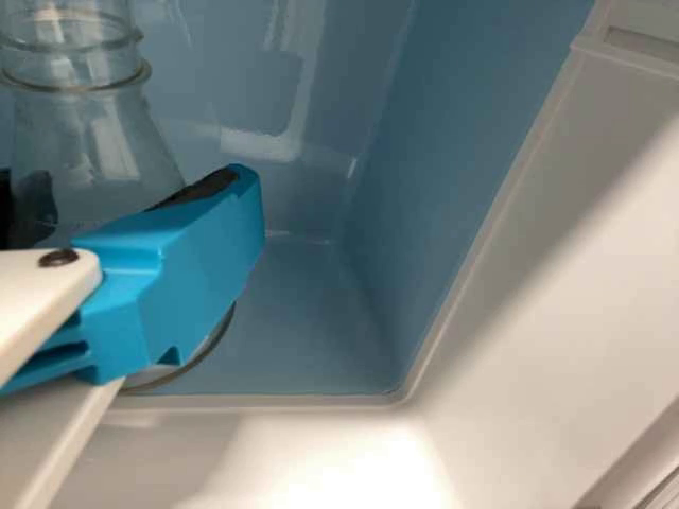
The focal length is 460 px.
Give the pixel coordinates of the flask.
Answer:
(75, 127)

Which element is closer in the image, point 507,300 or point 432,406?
point 507,300

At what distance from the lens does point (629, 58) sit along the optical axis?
0.12 meters

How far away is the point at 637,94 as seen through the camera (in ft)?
0.39

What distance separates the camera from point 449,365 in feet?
0.60

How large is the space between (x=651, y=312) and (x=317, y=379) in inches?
5.28

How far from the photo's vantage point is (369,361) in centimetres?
22.5

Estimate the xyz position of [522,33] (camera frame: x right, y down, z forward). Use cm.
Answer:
(6.4, -7.6, 16.0)

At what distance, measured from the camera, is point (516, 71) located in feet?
0.53

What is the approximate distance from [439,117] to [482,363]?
106 millimetres

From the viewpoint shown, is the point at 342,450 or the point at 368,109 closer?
the point at 342,450

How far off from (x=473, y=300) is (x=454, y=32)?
11.5cm

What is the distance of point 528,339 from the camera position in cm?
14.8

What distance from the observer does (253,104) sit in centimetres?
24.5

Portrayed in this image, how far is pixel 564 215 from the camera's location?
0.14 m

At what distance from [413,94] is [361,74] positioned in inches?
1.47

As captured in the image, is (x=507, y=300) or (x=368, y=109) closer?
(x=507, y=300)

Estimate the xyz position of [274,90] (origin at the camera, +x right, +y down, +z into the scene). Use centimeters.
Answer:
(-3.2, -8.7, 24.4)
